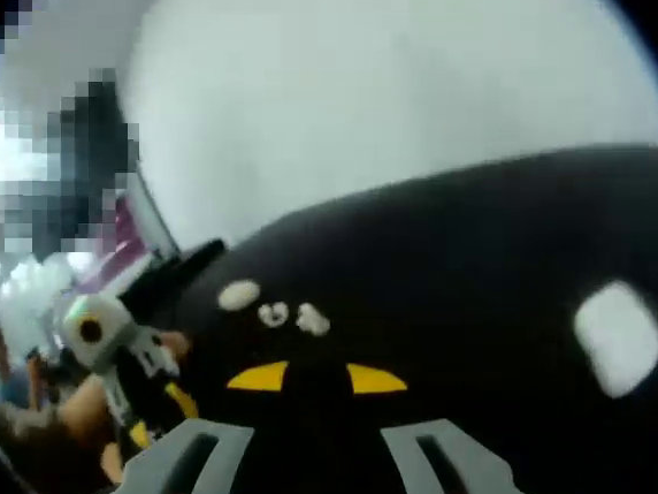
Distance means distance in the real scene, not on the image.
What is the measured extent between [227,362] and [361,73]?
1.919ft

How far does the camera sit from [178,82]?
31.70 inches

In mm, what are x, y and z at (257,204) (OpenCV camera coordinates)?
(-292, -175, 958)

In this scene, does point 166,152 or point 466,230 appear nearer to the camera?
point 466,230

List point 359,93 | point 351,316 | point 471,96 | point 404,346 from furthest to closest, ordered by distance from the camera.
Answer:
point 359,93
point 471,96
point 351,316
point 404,346

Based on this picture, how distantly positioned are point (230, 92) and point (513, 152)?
865 mm

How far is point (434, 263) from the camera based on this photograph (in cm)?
20.1

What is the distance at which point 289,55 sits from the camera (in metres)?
0.506

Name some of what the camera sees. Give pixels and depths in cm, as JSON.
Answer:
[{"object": "case", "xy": [238, 296], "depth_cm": 28.1}]

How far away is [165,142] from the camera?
1.158 meters

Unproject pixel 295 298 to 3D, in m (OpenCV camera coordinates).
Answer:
(-0.037, 0.057, 0.261)

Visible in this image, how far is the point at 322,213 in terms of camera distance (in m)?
0.580

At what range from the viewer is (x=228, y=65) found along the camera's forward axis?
61.9cm

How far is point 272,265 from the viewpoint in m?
0.401

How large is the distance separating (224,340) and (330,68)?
0.600 metres

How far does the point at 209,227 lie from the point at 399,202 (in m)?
1.266

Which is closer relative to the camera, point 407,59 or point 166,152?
point 407,59

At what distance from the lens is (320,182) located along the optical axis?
71.5cm
